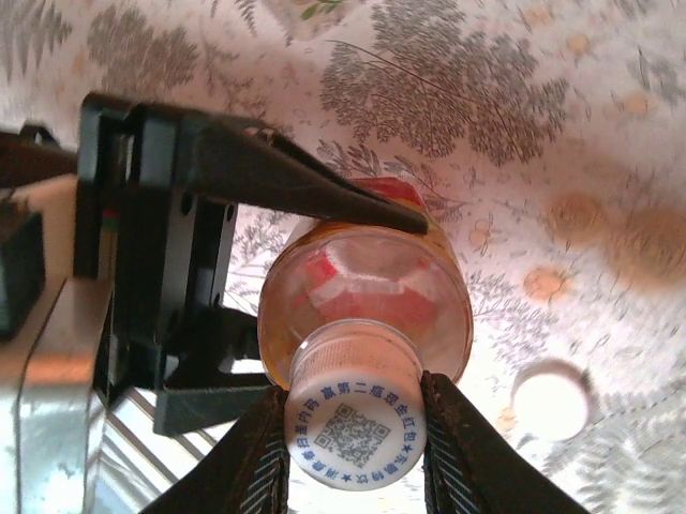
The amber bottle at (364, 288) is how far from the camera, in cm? 12.1
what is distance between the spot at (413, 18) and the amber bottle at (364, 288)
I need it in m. 0.218
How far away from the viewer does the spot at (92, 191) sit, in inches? 4.4
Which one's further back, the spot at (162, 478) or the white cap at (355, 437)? spot at (162, 478)
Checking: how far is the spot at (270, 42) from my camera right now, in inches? 11.6
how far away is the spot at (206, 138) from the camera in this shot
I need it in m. 0.108
